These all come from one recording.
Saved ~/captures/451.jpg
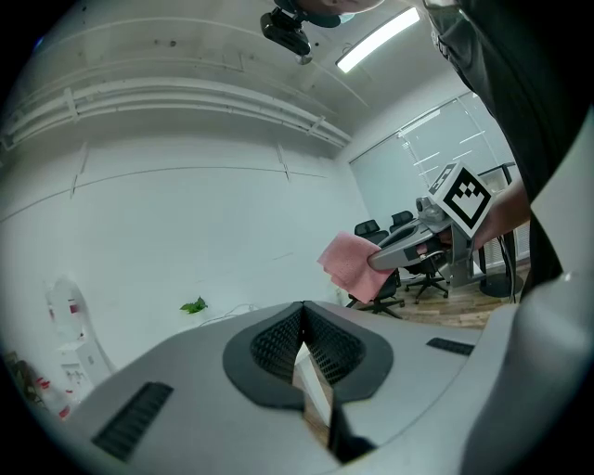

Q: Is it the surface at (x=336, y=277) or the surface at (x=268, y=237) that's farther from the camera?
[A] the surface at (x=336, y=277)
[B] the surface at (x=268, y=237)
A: B
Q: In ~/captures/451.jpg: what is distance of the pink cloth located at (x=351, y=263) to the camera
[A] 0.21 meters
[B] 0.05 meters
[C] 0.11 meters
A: A
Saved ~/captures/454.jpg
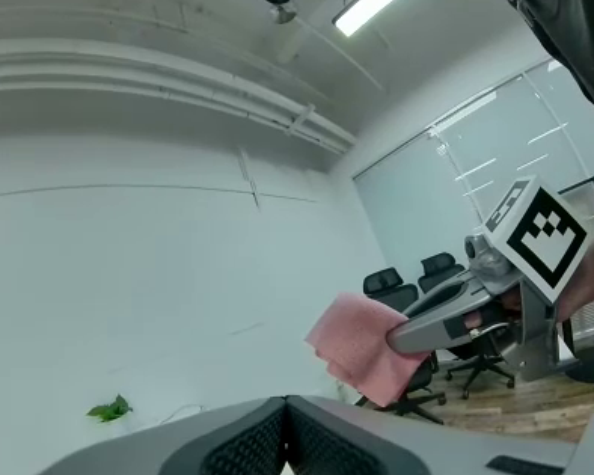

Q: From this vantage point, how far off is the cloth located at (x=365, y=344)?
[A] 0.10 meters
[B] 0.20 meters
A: B
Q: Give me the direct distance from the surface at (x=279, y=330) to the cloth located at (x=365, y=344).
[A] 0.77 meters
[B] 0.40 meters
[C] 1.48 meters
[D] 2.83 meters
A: C
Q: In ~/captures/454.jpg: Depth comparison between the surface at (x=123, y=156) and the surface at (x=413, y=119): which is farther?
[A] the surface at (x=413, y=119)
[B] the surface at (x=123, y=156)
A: A
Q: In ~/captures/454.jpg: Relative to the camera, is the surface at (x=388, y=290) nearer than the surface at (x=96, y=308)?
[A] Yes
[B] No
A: B
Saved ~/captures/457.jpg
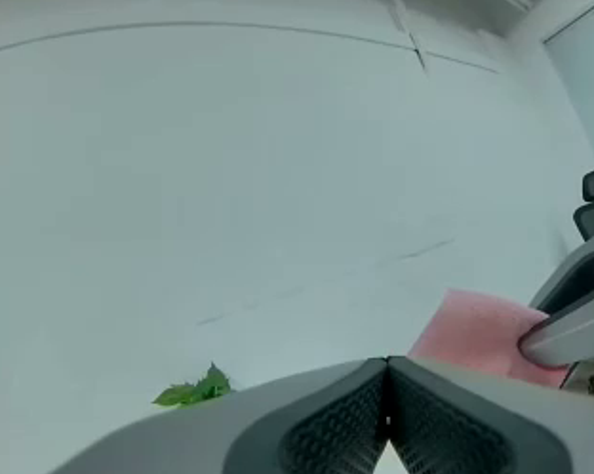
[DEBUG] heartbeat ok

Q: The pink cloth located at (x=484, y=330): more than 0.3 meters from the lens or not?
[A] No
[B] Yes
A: A
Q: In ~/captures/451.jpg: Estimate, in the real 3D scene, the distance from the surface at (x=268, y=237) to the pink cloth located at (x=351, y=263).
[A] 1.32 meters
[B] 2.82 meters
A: A
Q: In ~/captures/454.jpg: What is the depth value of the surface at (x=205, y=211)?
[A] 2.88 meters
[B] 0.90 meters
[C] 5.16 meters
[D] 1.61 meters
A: D
